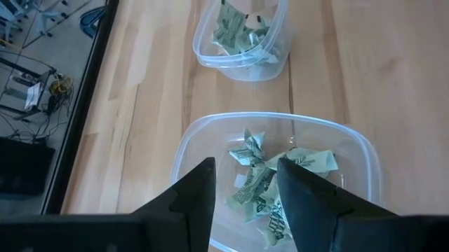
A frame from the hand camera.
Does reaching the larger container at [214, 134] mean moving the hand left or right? left
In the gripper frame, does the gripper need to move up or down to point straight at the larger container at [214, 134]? down
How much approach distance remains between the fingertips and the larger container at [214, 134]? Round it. 13cm
